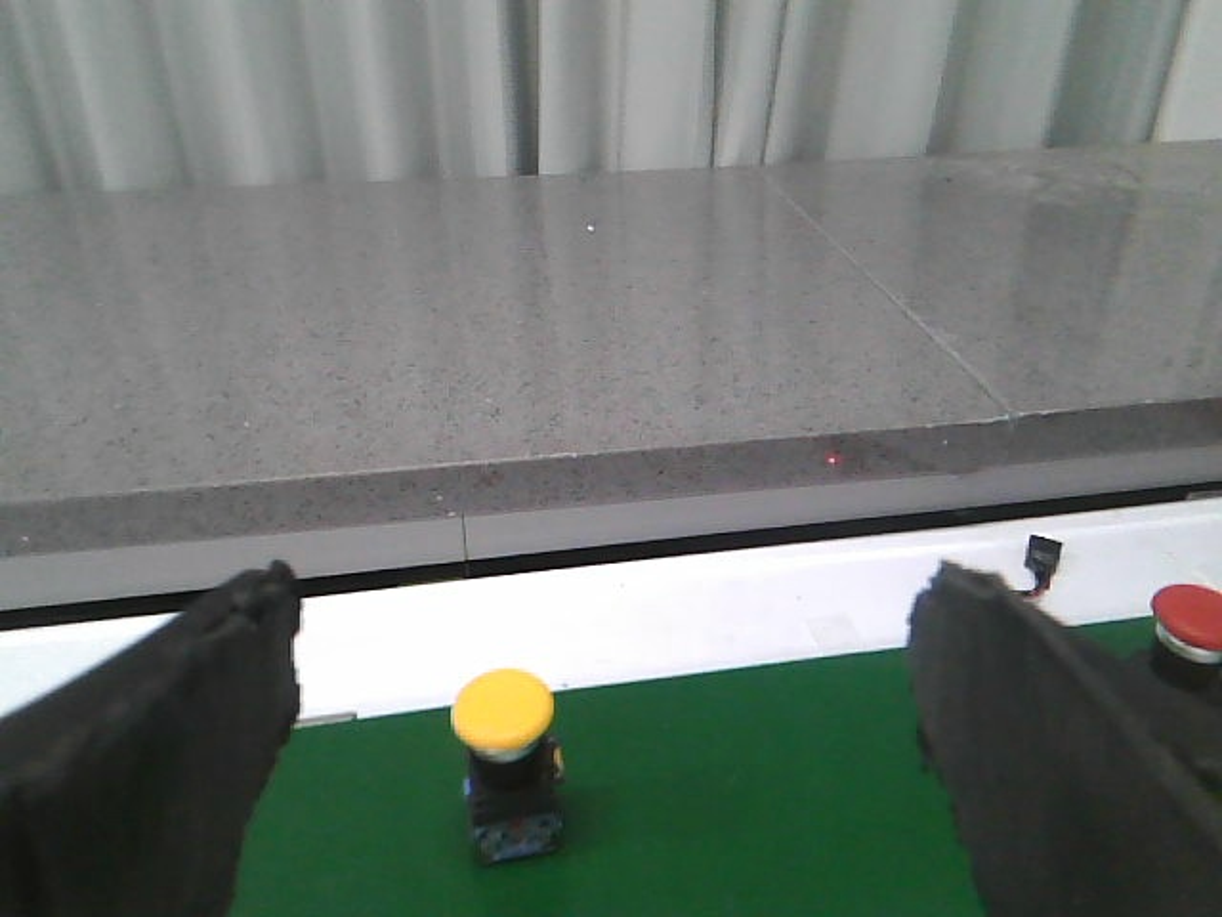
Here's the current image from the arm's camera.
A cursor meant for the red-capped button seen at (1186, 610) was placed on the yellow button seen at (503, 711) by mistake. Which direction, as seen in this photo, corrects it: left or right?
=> Right.
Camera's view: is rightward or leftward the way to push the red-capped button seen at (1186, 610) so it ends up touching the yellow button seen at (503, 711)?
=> Leftward.
